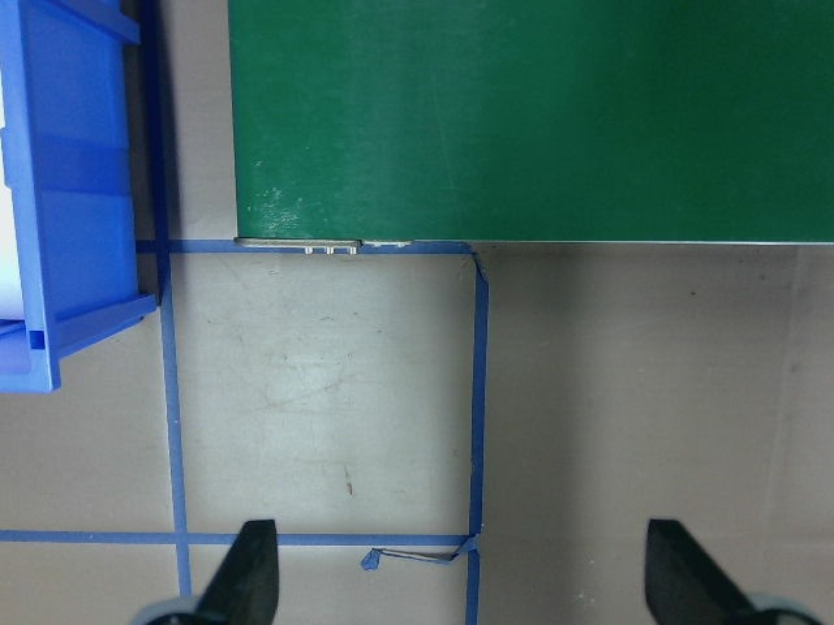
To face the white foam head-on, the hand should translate 12.6 inches left and 1.1 inches up.
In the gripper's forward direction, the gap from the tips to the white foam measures 11.4 inches.
